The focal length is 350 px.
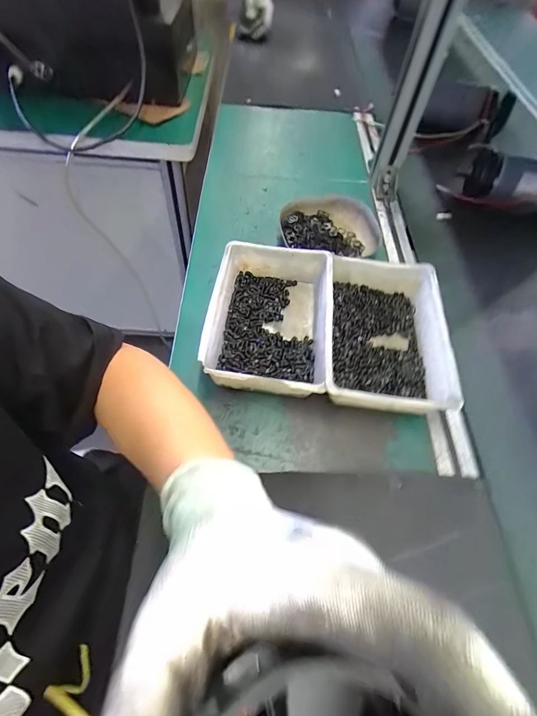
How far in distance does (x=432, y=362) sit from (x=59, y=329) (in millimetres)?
387

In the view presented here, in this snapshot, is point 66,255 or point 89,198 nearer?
point 89,198

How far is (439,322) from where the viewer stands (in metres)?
0.42

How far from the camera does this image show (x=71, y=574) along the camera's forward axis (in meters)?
0.35

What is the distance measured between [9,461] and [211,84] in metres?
0.97

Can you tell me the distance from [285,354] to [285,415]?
0.241ft

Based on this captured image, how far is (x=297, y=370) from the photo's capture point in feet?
1.34

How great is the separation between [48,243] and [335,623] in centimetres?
99.6

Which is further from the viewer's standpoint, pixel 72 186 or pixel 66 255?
pixel 66 255

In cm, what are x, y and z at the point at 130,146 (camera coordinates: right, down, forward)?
(-26.3, -40.1, 65.7)

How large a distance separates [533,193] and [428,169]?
0.608 ft

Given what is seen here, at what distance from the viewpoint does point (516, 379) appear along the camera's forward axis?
42.3cm

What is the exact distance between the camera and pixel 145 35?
0.60 metres

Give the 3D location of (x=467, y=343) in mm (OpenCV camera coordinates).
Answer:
(254, -18, 442)

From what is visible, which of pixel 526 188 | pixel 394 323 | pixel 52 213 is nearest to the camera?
pixel 394 323

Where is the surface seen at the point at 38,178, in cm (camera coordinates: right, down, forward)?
(-47.4, -36.9, 71.3)

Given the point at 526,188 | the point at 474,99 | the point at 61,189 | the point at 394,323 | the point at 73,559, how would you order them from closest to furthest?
the point at 73,559
the point at 394,323
the point at 526,188
the point at 474,99
the point at 61,189

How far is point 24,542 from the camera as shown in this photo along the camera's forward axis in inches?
8.89

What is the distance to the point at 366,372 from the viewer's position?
40.2 cm

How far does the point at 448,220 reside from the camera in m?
0.57

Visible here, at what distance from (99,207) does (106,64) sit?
0.32 m

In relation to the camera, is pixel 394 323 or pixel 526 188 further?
pixel 526 188

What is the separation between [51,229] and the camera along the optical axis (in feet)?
2.70
